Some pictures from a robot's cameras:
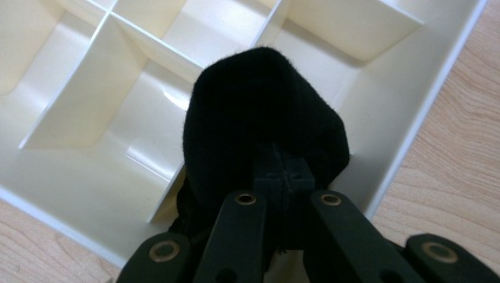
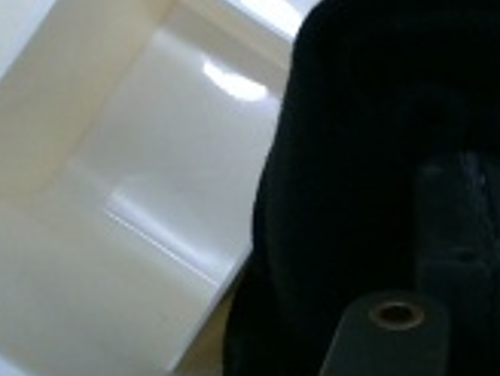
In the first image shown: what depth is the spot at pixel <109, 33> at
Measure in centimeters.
Depth: 10.7 cm.
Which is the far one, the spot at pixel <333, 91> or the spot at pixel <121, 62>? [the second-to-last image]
The spot at pixel <333, 91> is farther.
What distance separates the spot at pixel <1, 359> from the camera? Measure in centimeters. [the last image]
Roughly 10.3 cm.
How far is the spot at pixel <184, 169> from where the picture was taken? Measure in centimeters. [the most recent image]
Depth: 17.7 cm.
